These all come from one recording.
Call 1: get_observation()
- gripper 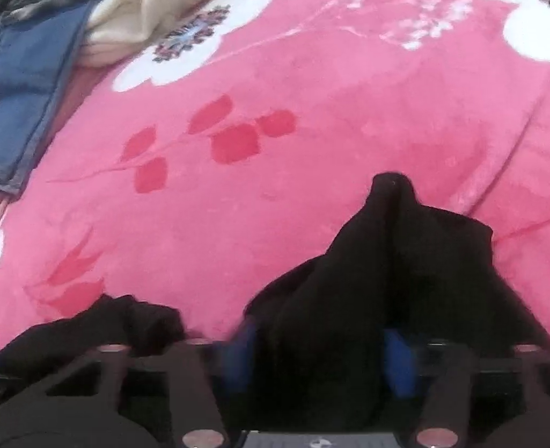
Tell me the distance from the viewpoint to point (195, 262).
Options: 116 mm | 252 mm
252 mm
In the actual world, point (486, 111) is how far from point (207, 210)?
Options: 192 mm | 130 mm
192 mm
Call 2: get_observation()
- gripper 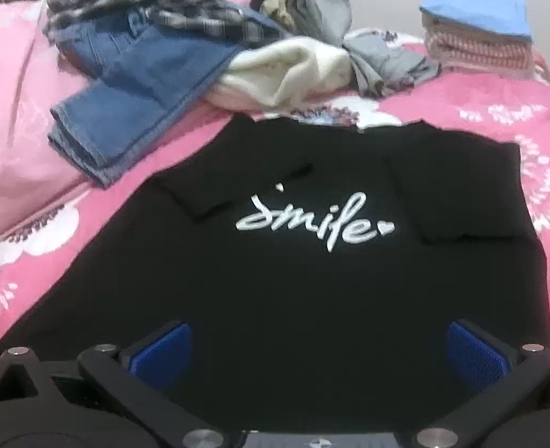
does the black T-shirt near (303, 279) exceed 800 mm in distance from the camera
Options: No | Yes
No
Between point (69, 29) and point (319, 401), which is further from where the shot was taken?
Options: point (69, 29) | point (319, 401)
point (69, 29)
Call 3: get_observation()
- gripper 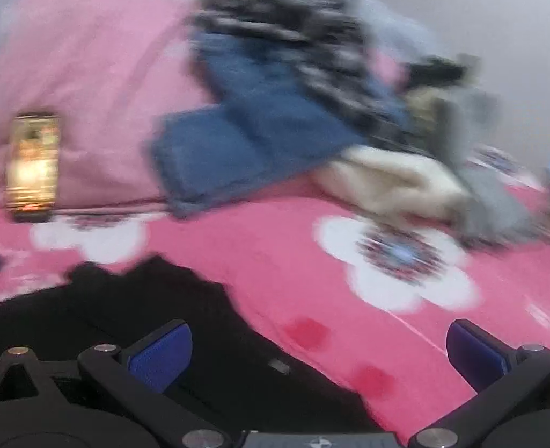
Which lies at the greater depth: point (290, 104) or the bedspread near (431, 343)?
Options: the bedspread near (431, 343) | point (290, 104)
point (290, 104)
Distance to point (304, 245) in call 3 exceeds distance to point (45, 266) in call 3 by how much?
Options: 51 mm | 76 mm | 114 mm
114 mm
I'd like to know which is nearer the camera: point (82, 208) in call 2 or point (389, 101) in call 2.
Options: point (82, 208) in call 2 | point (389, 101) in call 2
point (82, 208) in call 2
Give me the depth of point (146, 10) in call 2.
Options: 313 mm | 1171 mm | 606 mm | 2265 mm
606 mm
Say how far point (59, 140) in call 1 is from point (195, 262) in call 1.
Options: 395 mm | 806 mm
395 mm
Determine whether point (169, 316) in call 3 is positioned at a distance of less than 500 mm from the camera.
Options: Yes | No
Yes
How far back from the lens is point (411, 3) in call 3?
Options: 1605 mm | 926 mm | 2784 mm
1605 mm
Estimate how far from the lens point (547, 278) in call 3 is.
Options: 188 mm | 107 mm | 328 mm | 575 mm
575 mm
